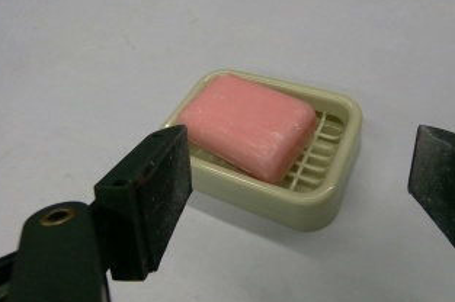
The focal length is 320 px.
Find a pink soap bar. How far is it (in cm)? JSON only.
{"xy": [247, 122], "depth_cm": 18.6}
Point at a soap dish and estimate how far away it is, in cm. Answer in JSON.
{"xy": [298, 202], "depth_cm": 16.6}
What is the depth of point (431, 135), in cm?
9.1
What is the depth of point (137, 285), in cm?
18.0
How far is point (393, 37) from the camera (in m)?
0.290
